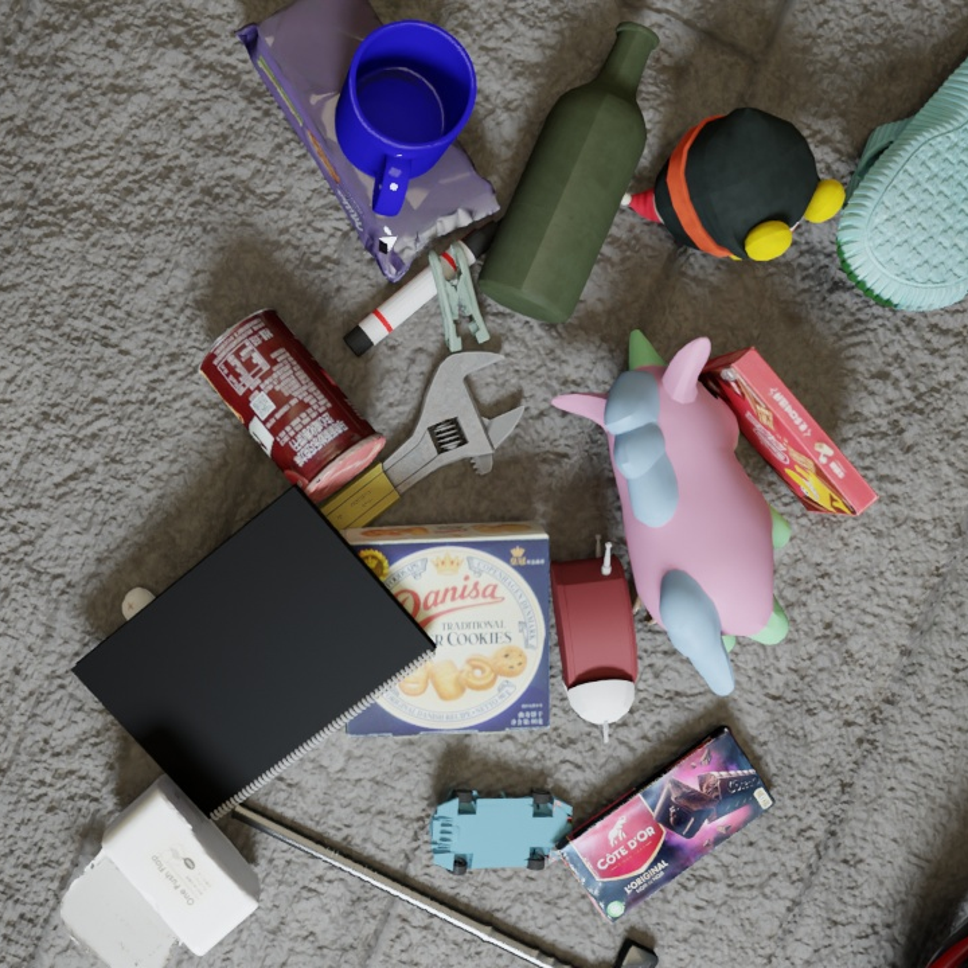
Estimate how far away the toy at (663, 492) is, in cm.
81.8
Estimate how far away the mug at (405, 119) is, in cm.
78.9
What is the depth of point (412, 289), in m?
0.87
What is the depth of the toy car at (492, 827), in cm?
88.8
